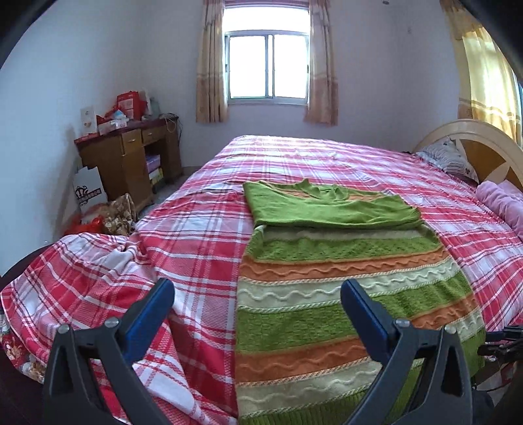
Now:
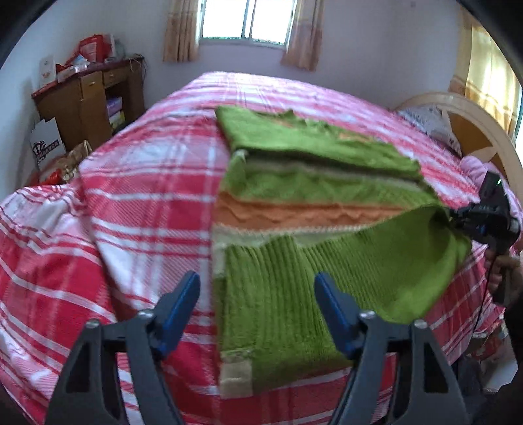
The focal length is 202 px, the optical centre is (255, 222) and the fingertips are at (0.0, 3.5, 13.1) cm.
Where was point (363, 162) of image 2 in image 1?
[362, 223]
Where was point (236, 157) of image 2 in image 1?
[256, 231]
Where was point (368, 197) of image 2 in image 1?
[360, 252]
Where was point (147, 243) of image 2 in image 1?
[194, 287]
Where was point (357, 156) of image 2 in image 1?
[357, 218]
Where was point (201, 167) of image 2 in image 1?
[232, 237]
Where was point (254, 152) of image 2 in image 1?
[270, 224]
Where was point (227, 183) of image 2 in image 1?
[249, 250]
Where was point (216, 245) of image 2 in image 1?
[240, 290]
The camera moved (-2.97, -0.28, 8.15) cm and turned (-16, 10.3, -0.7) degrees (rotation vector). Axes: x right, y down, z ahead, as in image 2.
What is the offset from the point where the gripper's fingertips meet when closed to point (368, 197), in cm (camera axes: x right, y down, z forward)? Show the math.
In image 1: (360, 252)
Lens distortion: large, but it mostly cancels out here
Corrected for the turn = (360, 252) rotated by (16, -10.3, 0.7) degrees = (317, 196)
Shift in x = 317 - 368 = -51 px
Pixels from centre = 317 - 255 = 62 px
Depth = (focal length · move right - pixels from centre · move ahead) / shift = (202 · (-2.97) - 62 · 8.15) / (-51) = (-599.94 - 505.3) / (-51) = -1105.24 / (-51) = 21.7 cm
Right of the camera ≈ 13.8 cm
Down from the camera ≈ -3.0 cm
Offset = (right, down, depth) - fingertips = (13.8, -3.0, 21.7) - (0.0, 3.5, 13.1) = (13.8, -6.5, 8.6) cm
Would closing now pinch that exact spot? no
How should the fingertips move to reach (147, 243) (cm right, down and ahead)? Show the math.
In image 1: (194, 287)
Lens distortion: too large to triangulate
Depth ≈ 13.7 cm
Right of the camera ≈ -8.3 cm
Down from the camera ≈ 1.6 cm
Offset = (right, down, depth) - fingertips = (-8.3, 1.6, 13.7) - (0.0, 3.5, 13.1) = (-8.3, -1.9, 0.6) cm
Would closing now pinch that exact spot? no
